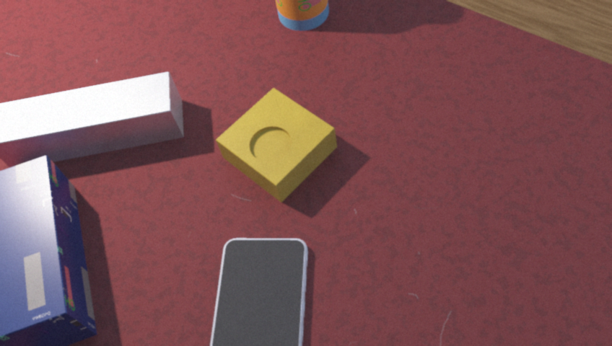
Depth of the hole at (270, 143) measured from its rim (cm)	0.4
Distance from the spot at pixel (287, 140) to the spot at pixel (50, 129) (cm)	21.8
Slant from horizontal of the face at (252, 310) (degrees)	0
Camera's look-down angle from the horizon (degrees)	58
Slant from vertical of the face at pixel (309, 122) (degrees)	90
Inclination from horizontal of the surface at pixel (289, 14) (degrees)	90
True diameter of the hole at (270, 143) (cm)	3.8
